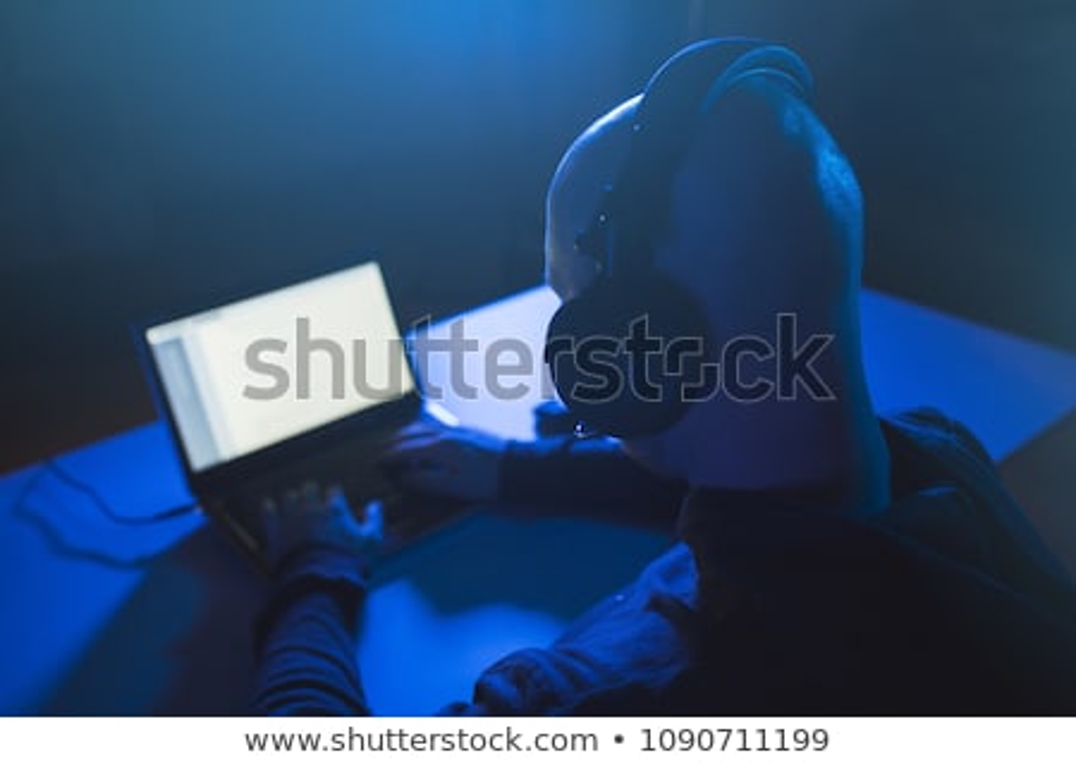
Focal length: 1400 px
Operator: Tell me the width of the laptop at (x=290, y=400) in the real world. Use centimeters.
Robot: 33
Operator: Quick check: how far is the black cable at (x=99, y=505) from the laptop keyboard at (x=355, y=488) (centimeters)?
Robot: 27
